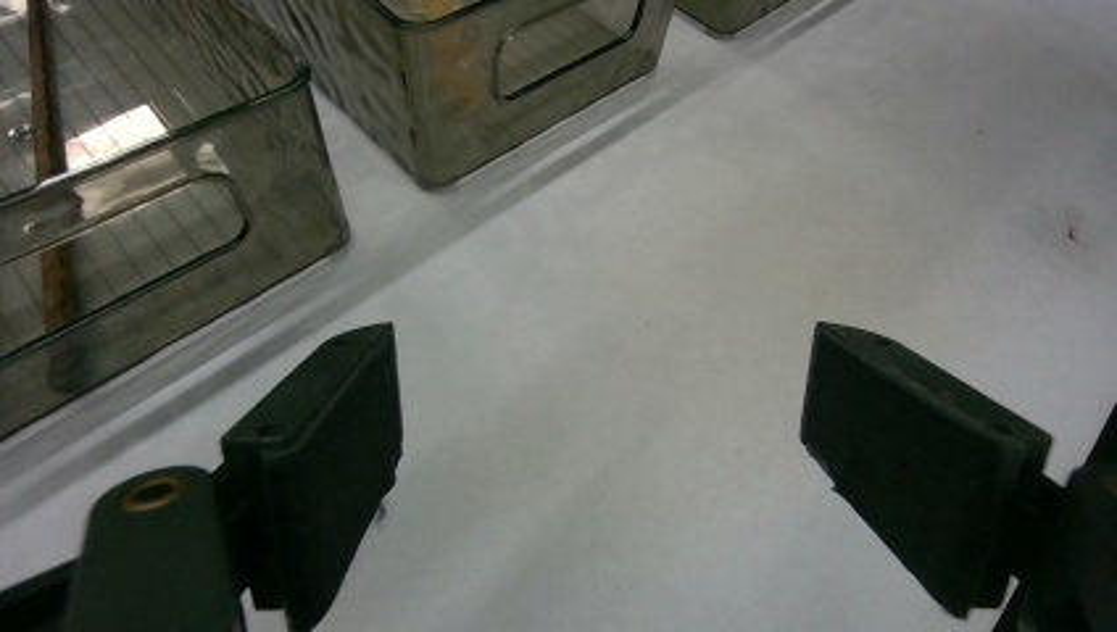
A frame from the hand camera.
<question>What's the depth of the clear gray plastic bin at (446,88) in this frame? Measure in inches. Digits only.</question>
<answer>7.9</answer>
